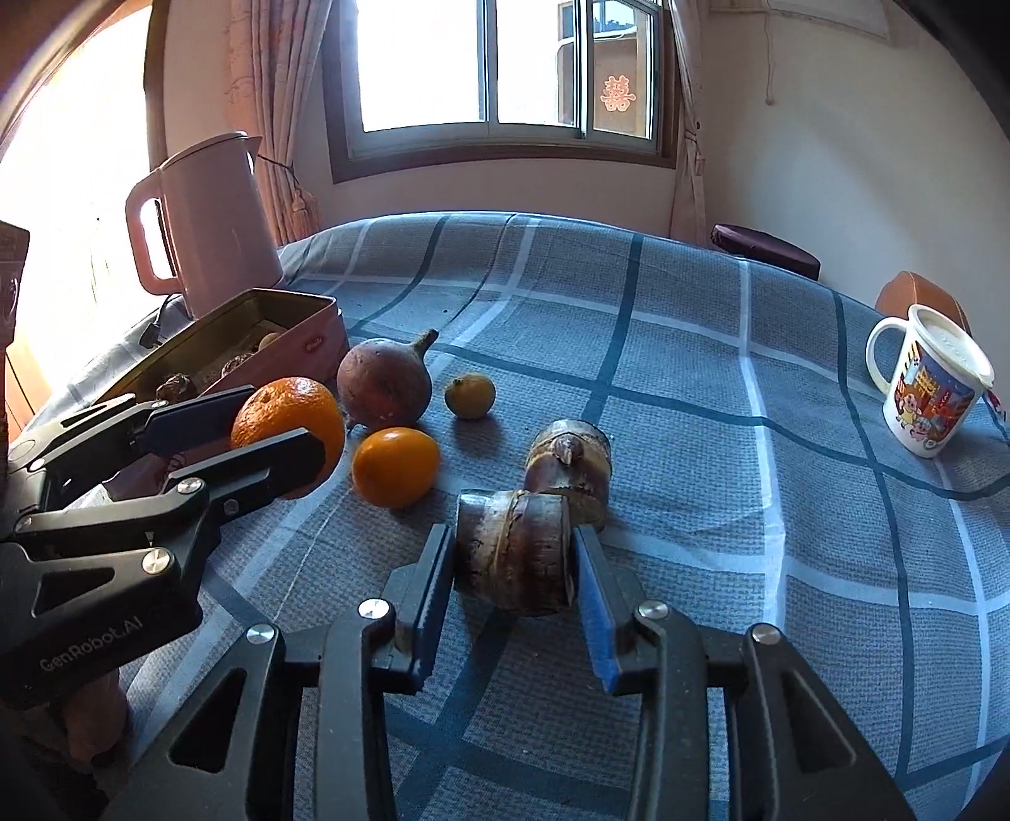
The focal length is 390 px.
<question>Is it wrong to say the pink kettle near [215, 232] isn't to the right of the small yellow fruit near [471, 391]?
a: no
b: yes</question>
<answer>a</answer>
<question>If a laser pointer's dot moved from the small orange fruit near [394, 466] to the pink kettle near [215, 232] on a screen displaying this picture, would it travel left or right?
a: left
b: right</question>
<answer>a</answer>
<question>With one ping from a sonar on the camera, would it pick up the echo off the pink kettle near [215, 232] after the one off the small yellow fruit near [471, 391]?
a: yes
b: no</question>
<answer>a</answer>
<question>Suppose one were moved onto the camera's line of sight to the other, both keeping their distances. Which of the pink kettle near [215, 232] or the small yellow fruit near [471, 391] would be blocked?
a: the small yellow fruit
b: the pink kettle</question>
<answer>b</answer>
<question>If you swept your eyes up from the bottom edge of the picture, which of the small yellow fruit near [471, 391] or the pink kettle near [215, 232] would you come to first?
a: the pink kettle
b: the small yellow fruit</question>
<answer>b</answer>
